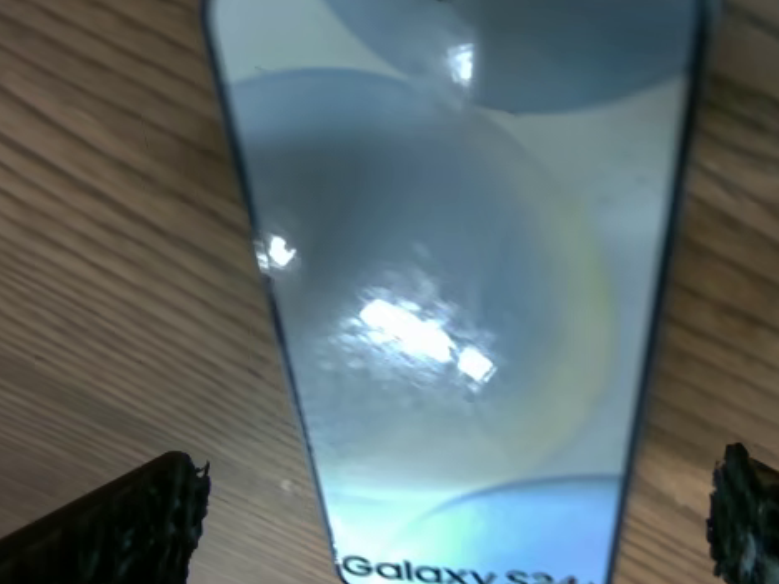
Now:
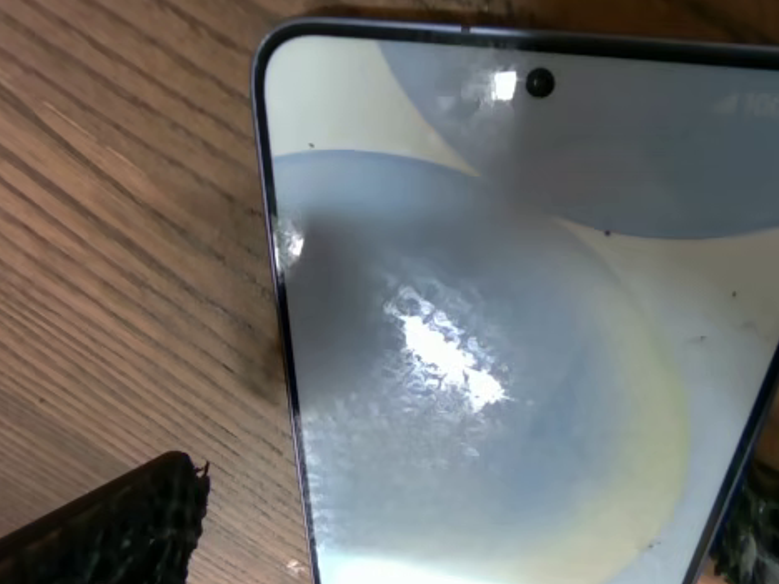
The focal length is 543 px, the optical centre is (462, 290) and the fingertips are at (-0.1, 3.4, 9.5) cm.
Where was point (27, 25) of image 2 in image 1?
out of view
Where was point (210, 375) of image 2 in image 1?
[190, 311]
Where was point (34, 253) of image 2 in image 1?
[14, 216]
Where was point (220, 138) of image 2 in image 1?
[169, 87]
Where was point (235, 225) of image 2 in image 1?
[192, 165]
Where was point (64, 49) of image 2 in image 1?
[19, 20]
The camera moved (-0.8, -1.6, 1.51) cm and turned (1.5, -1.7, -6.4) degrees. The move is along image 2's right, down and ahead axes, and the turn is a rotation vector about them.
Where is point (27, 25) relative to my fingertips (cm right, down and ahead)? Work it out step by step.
Same point in image 1: out of view, so can't triangulate
Estimated depth ~ 8.2 cm
Right of the camera = (x - centre x) * depth / focal length = (27 - 462) * 8.2 / 543 = -6.6 cm
Down from the camera = (y - centre y) * depth / focal length = (25 - 290) * 8.2 / 543 = -4.0 cm
Offset = (right, down, depth) - fingertips = (-6.6, -4.0, 8.2) - (-0.1, 3.4, 9.5) = (-6.5, -7.4, -1.3) cm
Between the fingers? no
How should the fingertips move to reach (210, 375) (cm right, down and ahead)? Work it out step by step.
Same point in image 1: (190, 311)
Lens distortion: small
Corrected for the turn = (190, 311) rotated by (-1.5, 1.7, 6.4) degrees = (208, 296)
Disparity in y = 296 - 375 = -79 px
Pixels from centre = 296 - 290 = 6 px
Depth = (focal length * move down - pixels from centre * move ahead) / disparity = (543 * (-1.6) - 6 * 1.51) / (-79) = (-868.8 - 9.06) / (-79) = -877.86 / (-79) = 11.1 cm
Right of the camera = (x - centre x) * depth / focal length = (210 - 462) * 11.1 / 543 = -5.2 cm
Down from the camera = (y - centre y) * depth / focal length = (375 - 290) * 11.1 / 543 = 1.7 cm
Offset = (right, down, depth) - fingertips = (-5.2, 1.7, 11.1) - (-0.1, 3.4, 9.5) = (-5.1, -1.7, 1.6) cm
Between the fingers? no
